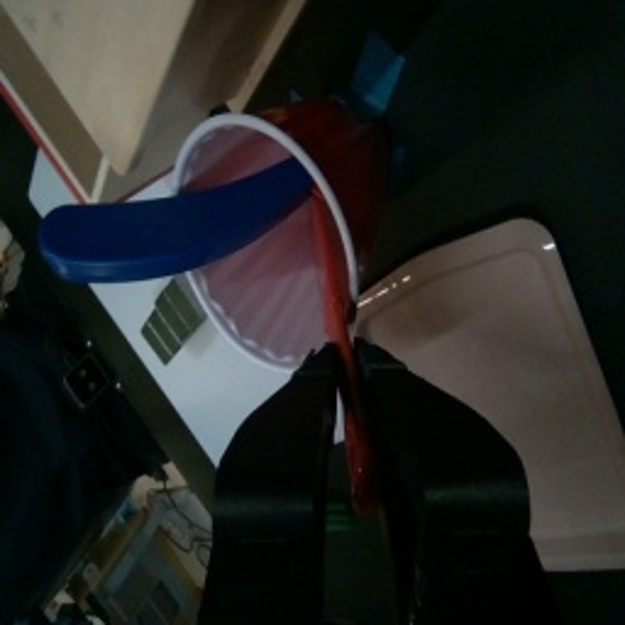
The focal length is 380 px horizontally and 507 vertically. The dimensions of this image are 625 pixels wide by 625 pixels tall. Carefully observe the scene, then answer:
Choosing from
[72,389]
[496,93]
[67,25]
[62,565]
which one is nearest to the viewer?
[67,25]

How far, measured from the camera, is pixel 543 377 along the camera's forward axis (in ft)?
0.857

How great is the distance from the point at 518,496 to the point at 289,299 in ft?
0.544

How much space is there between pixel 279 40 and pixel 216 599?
0.747 ft

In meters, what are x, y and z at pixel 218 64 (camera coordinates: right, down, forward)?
(-0.050, -0.097, 0.197)

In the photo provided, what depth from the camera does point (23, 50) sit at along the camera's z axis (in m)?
0.245

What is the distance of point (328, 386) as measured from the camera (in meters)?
0.108

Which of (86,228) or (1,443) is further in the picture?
(1,443)

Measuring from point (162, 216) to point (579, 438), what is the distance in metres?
0.290

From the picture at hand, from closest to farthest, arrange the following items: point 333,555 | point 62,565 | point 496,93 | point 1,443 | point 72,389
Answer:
point 496,93
point 333,555
point 72,389
point 1,443
point 62,565

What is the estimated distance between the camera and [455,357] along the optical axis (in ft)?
0.935

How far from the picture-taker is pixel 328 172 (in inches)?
6.15

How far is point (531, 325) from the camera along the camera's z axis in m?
0.251

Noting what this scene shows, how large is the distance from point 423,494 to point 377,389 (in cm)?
3.4

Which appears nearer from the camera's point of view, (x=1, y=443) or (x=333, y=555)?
(x=333, y=555)

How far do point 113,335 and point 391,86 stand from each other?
0.424 metres

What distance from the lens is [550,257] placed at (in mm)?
226

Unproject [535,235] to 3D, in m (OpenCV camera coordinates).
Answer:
(0.131, -0.035, 0.225)

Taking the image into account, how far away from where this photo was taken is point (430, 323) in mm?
282

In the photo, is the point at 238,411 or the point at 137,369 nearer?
the point at 238,411

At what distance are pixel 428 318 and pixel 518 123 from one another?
113 millimetres

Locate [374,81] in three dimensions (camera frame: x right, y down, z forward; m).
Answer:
(0.037, -0.106, 0.233)

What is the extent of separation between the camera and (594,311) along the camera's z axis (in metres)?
0.232
